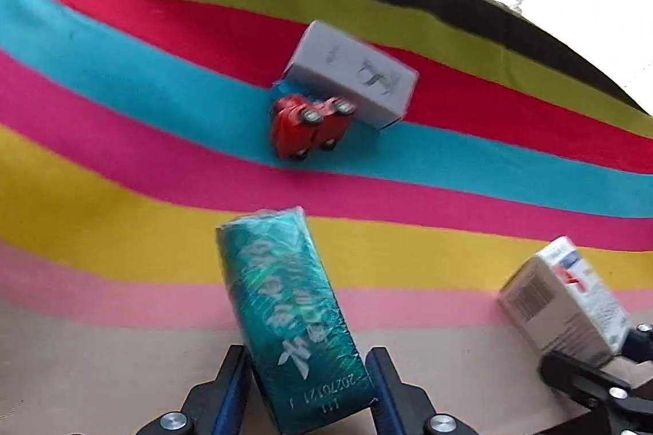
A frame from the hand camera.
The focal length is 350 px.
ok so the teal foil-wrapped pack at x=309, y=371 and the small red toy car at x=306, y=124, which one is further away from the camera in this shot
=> The small red toy car.
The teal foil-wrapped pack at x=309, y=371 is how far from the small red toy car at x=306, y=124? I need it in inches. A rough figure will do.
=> Around 6 inches.
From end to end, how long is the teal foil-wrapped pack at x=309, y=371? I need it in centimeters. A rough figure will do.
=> Around 7 centimeters.
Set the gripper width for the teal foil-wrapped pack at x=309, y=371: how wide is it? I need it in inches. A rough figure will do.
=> Around 1 inch.
